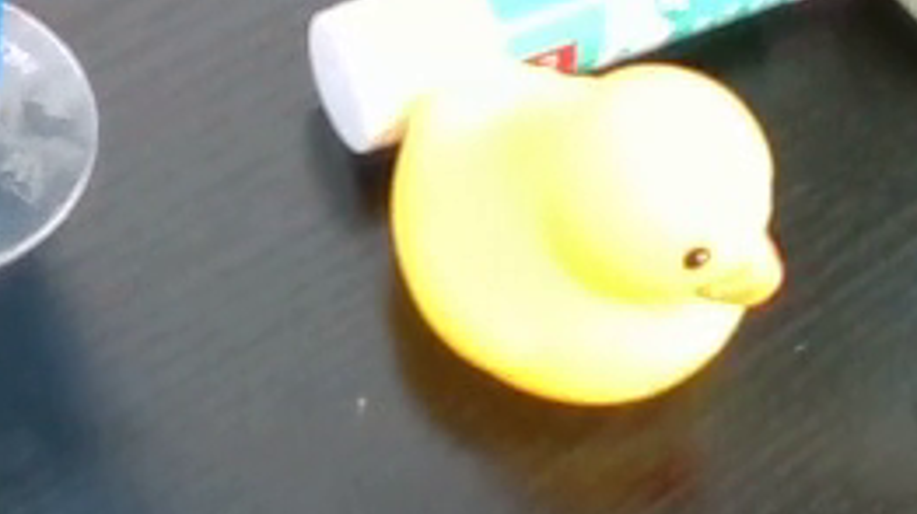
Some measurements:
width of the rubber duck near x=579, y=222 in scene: 0.051 m
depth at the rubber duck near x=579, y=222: 0.266 m
